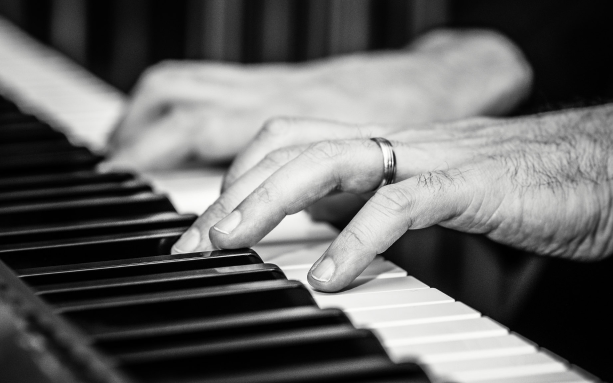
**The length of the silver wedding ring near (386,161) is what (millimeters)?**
~20 millimeters.

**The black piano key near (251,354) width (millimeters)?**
~11 millimeters.

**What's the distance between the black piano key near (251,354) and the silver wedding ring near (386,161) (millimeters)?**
~157 millimeters.

